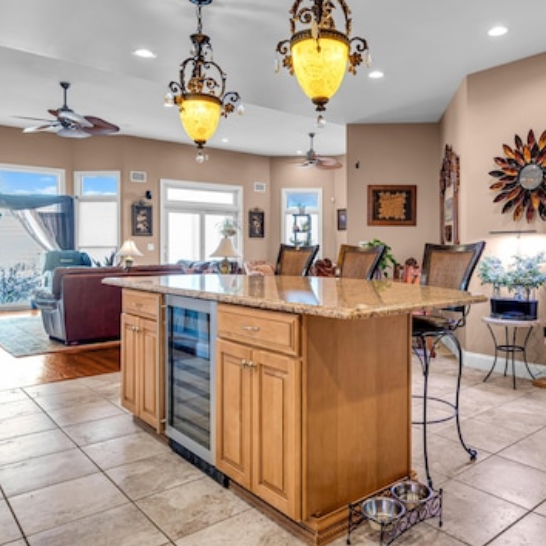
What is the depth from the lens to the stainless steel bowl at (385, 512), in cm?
197.3
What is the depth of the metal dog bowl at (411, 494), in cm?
207.6
